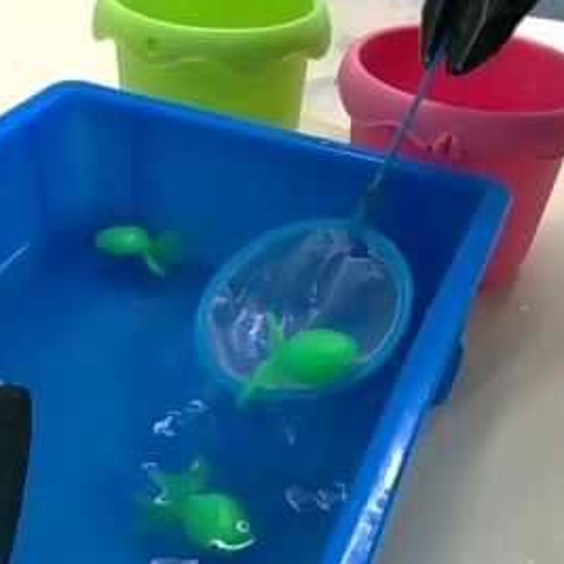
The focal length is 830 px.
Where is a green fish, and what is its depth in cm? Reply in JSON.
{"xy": [214, 522], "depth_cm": 24.3}
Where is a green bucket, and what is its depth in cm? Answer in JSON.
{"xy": [210, 36], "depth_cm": 36.3}
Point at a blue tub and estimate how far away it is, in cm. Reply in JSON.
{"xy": [3, 205], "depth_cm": 32.1}
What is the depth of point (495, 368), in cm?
34.8
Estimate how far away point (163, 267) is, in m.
0.369
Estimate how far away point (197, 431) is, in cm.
28.3
